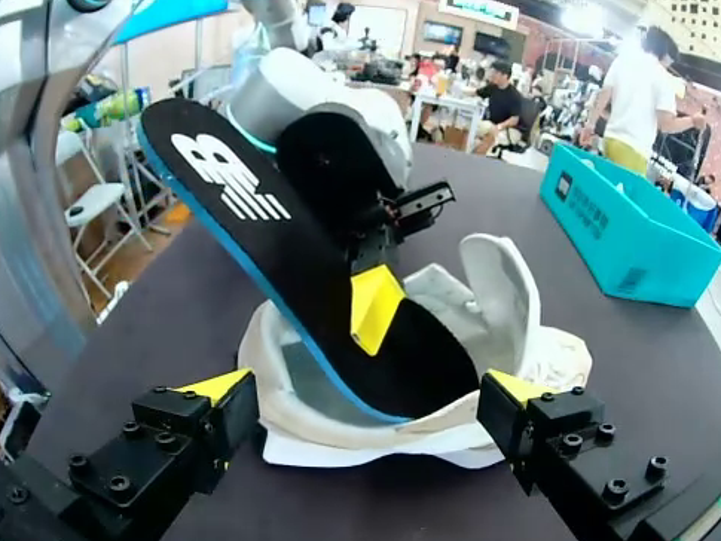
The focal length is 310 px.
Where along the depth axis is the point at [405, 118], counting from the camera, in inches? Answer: 94.6 in
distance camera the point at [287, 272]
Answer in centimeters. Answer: 12.0 cm
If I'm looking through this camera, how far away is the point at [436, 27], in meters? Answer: 4.545 m
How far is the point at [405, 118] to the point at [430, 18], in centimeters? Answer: 419.2 cm
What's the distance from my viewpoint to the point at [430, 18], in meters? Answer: 4.460 m
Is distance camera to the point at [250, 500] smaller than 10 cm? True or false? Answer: False
